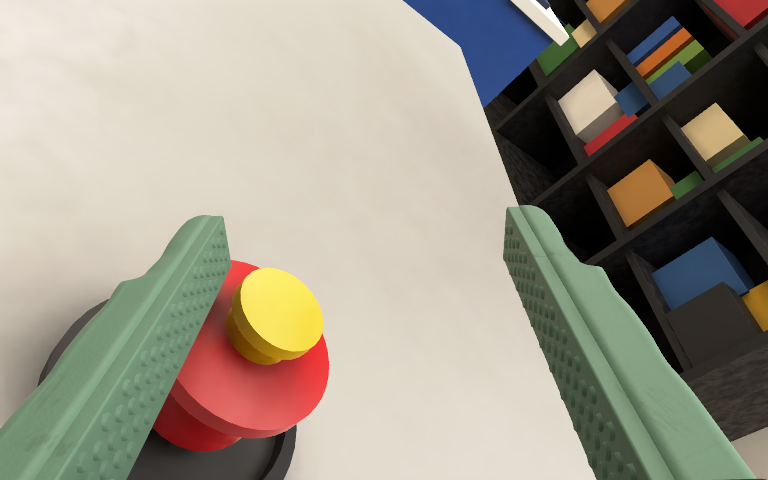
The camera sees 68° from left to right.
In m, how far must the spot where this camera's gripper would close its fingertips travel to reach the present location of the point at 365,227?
0.194

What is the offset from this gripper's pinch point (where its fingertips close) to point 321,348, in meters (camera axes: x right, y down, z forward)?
(-0.016, 0.037, 0.023)

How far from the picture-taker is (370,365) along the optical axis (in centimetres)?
28.9

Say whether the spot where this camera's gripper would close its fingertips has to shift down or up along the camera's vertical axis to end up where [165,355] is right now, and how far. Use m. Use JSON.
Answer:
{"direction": "down", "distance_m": 0.025}

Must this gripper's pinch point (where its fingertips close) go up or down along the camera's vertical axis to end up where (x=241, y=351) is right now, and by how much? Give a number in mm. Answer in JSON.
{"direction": "down", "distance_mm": 33}

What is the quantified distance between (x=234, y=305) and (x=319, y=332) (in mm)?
26

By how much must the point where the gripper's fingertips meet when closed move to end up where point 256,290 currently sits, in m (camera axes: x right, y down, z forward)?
(-0.031, 0.015, -0.007)

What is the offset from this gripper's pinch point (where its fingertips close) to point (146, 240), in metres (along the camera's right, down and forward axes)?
(-0.096, 0.001, 0.075)

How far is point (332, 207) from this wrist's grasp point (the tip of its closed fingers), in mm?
186

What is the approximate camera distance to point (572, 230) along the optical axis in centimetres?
336.5

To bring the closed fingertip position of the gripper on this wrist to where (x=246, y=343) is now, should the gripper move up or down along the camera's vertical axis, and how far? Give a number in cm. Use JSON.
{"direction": "down", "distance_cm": 3.0}

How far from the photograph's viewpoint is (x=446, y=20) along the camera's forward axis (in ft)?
4.523

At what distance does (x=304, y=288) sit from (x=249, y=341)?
2.7 centimetres

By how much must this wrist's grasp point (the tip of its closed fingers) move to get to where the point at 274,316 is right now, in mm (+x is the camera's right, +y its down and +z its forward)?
(-25, 22, -9)

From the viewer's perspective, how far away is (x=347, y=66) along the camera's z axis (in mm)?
495

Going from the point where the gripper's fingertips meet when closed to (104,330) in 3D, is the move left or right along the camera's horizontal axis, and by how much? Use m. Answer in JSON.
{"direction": "left", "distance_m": 0.049}

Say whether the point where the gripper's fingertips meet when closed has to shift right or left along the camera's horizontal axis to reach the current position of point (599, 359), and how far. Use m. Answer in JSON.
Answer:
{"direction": "right", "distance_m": 0.043}

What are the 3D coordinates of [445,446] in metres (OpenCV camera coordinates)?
(0.031, 0.105, 0.290)

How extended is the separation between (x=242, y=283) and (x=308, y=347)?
0.026m

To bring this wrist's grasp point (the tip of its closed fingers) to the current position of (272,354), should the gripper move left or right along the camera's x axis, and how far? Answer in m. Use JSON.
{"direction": "left", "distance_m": 0.026}
